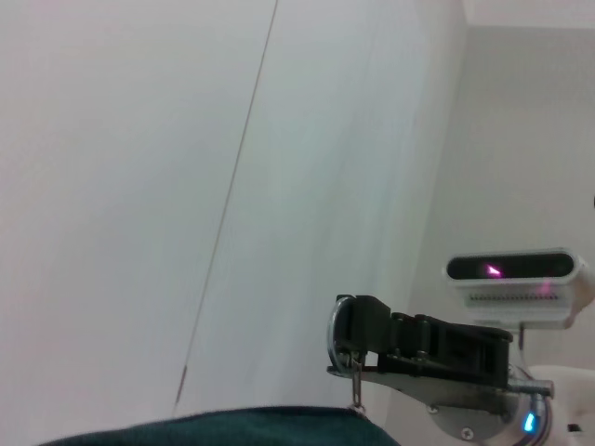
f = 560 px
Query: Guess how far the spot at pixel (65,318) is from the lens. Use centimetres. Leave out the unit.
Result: 50.6
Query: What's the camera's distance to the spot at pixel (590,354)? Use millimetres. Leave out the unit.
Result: 1489
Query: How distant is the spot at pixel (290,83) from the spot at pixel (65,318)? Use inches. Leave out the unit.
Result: 18.3
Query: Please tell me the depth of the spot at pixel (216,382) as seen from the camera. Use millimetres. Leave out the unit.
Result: 751
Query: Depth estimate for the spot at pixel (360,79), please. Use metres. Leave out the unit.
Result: 1.050
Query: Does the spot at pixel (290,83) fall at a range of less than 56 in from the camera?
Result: yes
